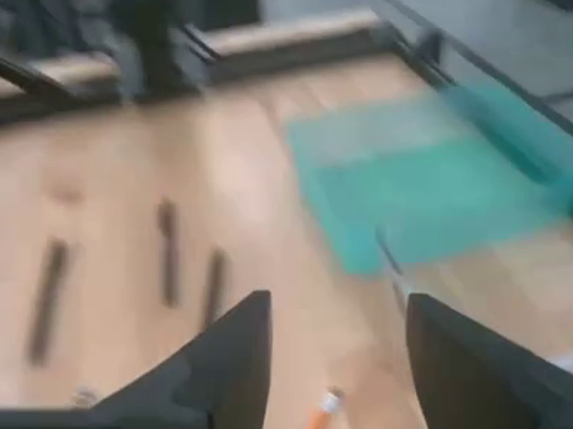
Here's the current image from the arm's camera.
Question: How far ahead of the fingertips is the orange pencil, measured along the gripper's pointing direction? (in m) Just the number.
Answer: 0.190

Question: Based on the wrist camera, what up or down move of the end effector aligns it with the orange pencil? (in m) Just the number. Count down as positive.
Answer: 0.171

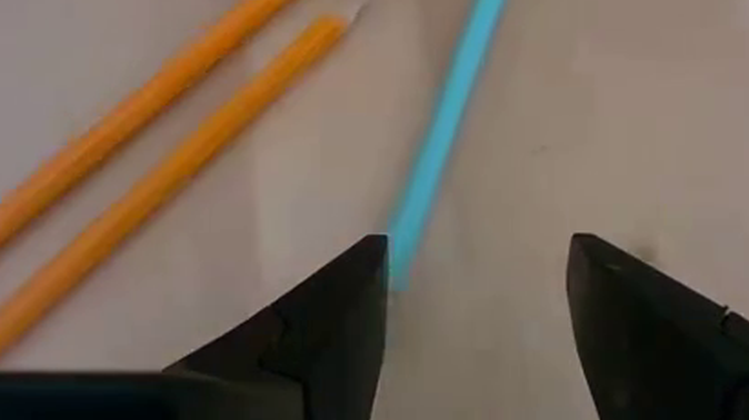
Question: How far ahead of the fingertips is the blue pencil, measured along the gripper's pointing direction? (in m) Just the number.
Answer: 0.028

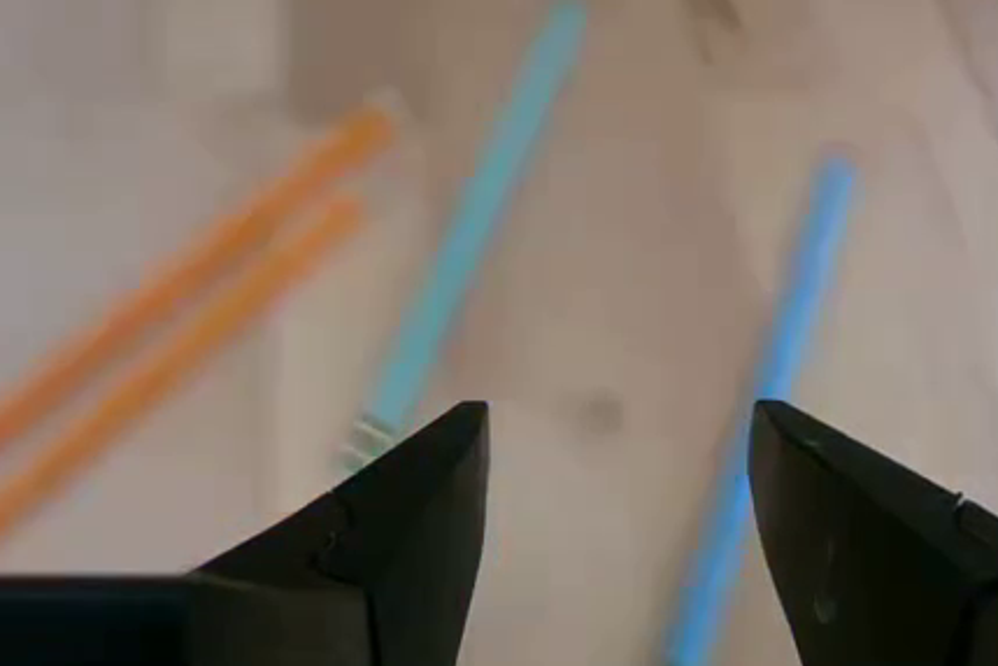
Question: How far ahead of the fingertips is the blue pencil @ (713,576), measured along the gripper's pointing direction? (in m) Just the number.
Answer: 0.059

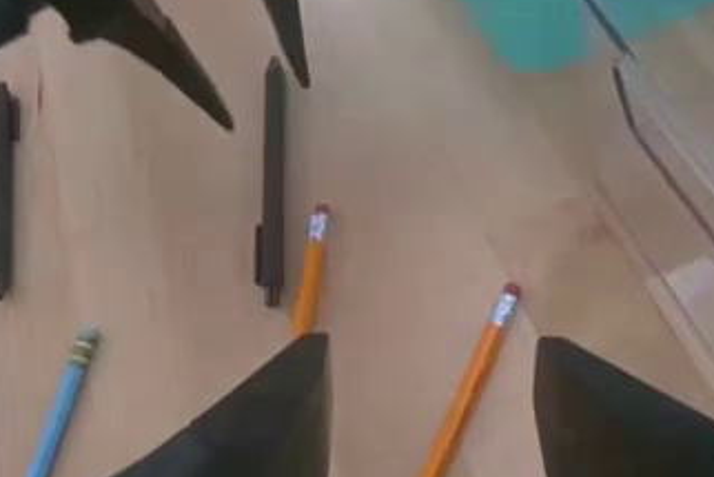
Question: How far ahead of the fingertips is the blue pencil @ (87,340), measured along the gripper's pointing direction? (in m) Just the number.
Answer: 0.194

